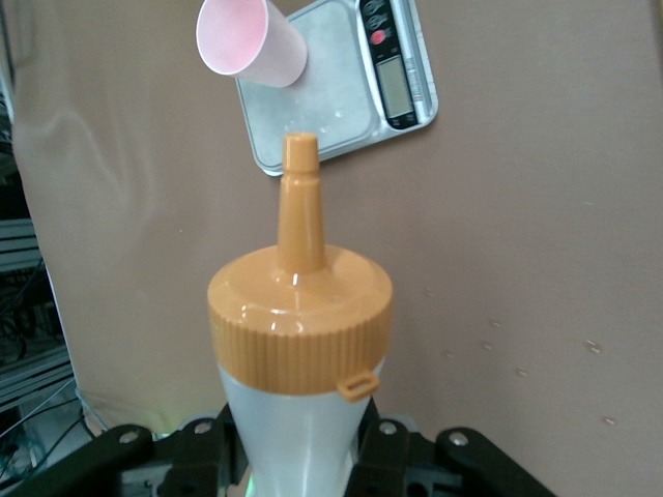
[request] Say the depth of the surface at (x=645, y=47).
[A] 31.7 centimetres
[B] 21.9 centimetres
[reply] A
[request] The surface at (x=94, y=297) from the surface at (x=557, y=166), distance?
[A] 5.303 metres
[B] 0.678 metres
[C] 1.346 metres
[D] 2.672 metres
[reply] B
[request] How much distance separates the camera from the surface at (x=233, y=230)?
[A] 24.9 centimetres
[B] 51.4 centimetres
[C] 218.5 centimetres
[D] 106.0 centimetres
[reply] B
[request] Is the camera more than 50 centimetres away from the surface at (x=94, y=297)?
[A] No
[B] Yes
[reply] B
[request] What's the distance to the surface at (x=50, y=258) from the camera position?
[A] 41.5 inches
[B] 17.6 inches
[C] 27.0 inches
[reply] C
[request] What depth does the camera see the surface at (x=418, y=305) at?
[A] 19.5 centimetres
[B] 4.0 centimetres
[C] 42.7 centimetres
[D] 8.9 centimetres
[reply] C
